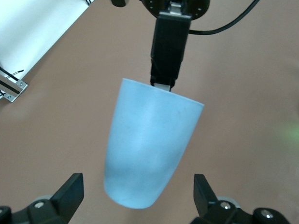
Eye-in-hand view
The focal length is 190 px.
(1) Can you tell me whether pixel [215, 89] or the cup near [149, 141] is closer to the camera?
Solution: cup near [149, 141]
(2) Identify the one closer to the camera: pixel [225, 92] or pixel [148, 213].
Solution: pixel [148, 213]
(3) Pixel [200, 20] from the cup near [149, 141], distance in cm? A rough figure will do. Digits only.
Solution: 76
